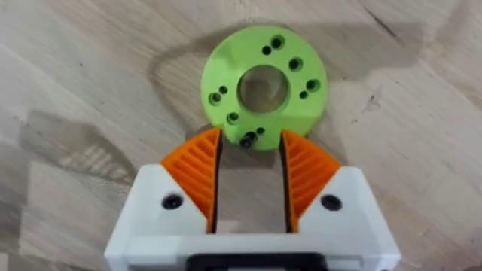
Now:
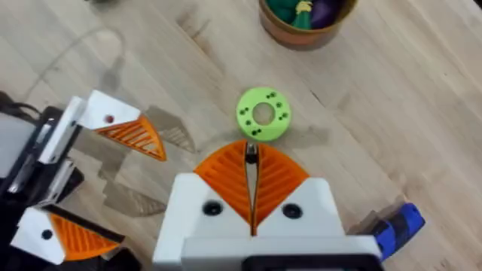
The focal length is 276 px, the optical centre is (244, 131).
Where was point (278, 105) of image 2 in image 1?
[293, 64]
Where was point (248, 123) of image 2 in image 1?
[231, 118]
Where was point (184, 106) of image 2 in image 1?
[97, 101]
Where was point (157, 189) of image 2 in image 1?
[95, 258]
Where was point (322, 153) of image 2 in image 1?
[403, 149]
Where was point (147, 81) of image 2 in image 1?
[7, 62]
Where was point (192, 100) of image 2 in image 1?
[108, 85]
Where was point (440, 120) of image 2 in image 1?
out of view
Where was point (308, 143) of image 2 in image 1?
[370, 132]
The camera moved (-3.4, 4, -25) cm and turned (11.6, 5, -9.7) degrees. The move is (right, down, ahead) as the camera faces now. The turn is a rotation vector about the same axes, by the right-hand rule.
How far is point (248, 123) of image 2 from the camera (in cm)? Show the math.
Match in image 1: (231, 118)
Lens distortion: small
Without the rotation = (231, 118) rotated by (-11.6, -5, 9.7) degrees = (204, 170)
Disparity in y = 170 - 123 = 47 px
Pixels from centre = 170 - 131 = 39 px
Depth = (focal length * move down - pixels from centre * move ahead) / disparity = (276 * 4 - 39 * (-25)) / 47 = (1104 - (-975)) / 47 = 2079 / 47 = 44.2 cm
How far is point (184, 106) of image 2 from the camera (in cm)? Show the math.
Match in image 1: (97, 101)
Lens distortion: small
Without the rotation = (97, 101) rotated by (-11.6, -5, 9.7) degrees = (69, 129)
Disparity in x = 69 - 184 = -115 px
Pixels from centre = 69 - 244 = -175 px
Depth = (focal length * move right - pixels from centre * move ahead) / disparity = (276 * (-3.4) - (-175) * (-25)) / (-115) = (-938.4 - 4375) / (-115) = -5313.4 / (-115) = 46.2 cm
